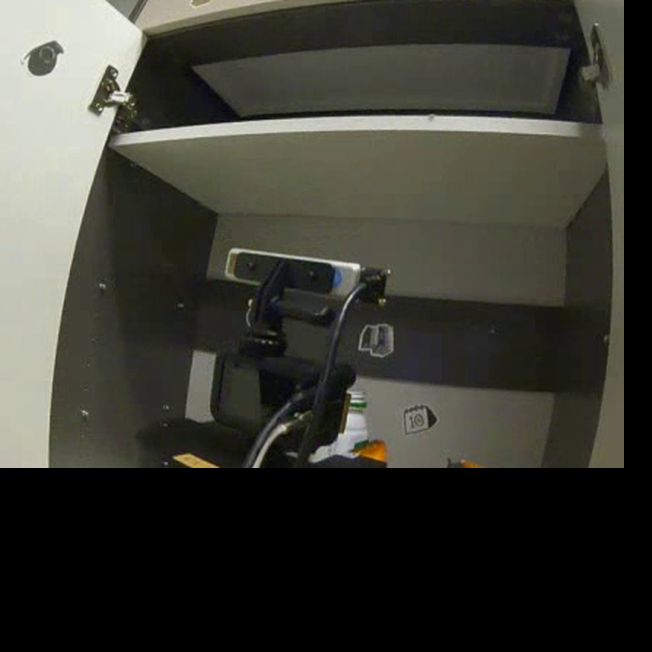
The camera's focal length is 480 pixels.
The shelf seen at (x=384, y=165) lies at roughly 435 mm from the camera.
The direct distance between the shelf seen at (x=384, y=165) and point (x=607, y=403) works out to 303 mm.
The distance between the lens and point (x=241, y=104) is 678 mm.
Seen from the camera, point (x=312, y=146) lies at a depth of 418 mm.
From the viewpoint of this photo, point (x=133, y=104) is 472 mm away.
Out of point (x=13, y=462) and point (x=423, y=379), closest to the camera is point (x=13, y=462).
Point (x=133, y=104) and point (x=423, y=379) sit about 479 mm from each other.
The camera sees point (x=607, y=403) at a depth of 254 mm.
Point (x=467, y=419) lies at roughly 470 mm from the camera.
